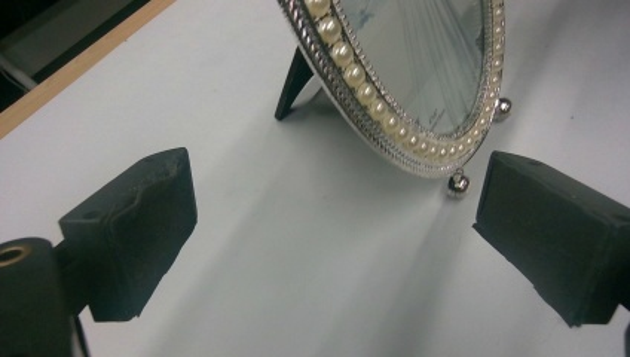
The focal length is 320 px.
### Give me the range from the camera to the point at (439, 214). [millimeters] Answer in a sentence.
Relative to the camera, the point at (439, 214) sits at a depth of 158 mm.

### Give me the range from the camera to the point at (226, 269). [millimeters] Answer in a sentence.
Relative to the camera, the point at (226, 269) sits at a depth of 168 mm.

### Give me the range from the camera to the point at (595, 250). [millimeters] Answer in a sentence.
Relative to the camera, the point at (595, 250) sits at a depth of 64 mm.

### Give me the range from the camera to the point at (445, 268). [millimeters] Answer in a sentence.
Relative to the camera, the point at (445, 268) sits at a depth of 144 mm.

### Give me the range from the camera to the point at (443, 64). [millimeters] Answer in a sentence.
Relative to the camera, the point at (443, 64) sits at a depth of 140 mm.

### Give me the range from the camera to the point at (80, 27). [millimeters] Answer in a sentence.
Relative to the camera, the point at (80, 27) sits at a depth of 1443 mm.

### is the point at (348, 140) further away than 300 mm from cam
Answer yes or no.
No.

